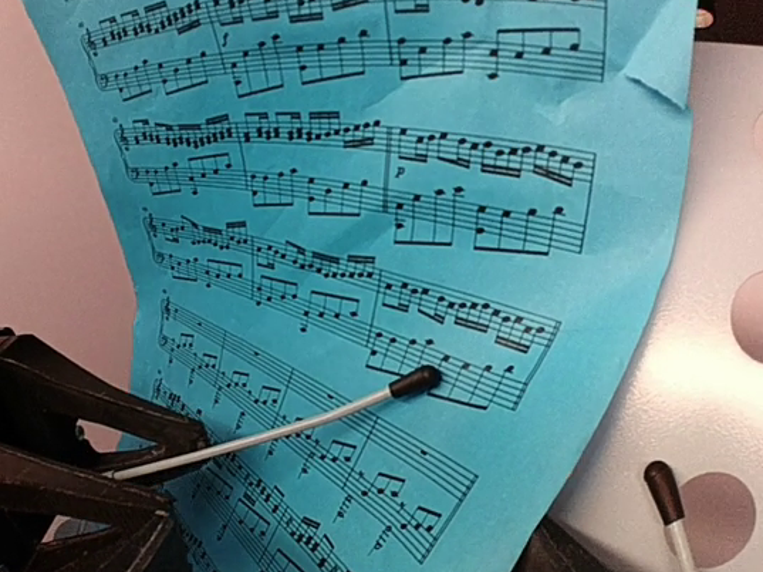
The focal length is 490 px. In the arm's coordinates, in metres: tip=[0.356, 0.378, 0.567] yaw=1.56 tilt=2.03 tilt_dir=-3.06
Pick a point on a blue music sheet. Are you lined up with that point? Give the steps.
Blue music sheet: pixel (381, 164)
Where the gripper would land if lowered straight down: (346, 537)
Offset right in the picture ≈ -0.005 m (measured parallel to the ground, though from here the point appears right of the landing spot)
Offset up in the picture ≈ 0.026 m
Picture right, in the arm's axes = (cos(yaw), sin(yaw)) = (cos(1.56), sin(1.56)) = (0.011, 1.000)
Picture up, in the arm's axes = (-sin(yaw), cos(yaw)) = (-1.000, 0.011)
Move = offset right * picture right + offset up * picture up = -0.005 * (0.011, 1.000) + 0.026 * (-1.000, 0.011) = (-0.026, -0.005) m
Target = tip + move = (0.356, 0.378) + (-0.026, -0.005) = (0.330, 0.373) m
Length of the move = sqrt((-0.026)^2 + (-0.005)^2) = 0.026 m
Lined up (within 0.02 m)? 0.026 >= 0.02, so no
